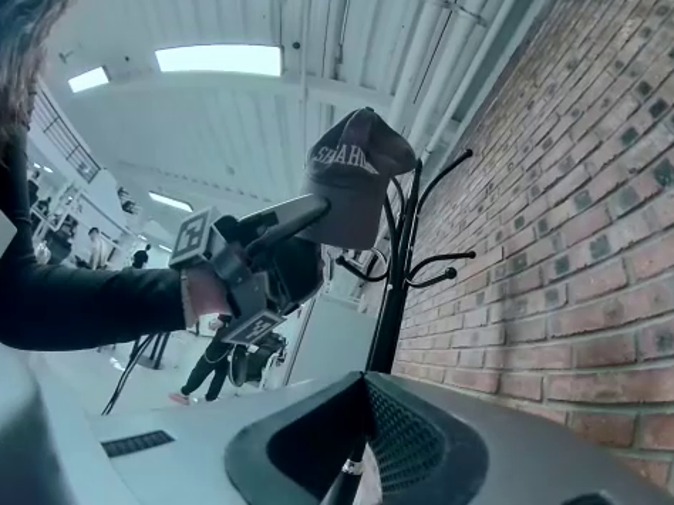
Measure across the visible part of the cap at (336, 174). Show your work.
Real size: about 11.1 cm
Edge pixels: (309, 160), (384, 200)
Size in pixels = sqrt((384 - 309)^2 + (200 - 160)^2) = 85 px
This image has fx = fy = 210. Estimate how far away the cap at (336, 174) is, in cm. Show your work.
Depth = focal length * real size / size in pixels = 210 * 11.1 / 85 = 27.4 cm
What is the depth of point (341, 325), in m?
1.443
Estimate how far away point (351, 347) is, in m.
1.399
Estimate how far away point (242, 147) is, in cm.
225.9
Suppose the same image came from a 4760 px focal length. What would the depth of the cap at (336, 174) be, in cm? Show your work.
Depth = focal length * real size / size in pixels = 4760 * 11.1 / 85 = 621.6 cm
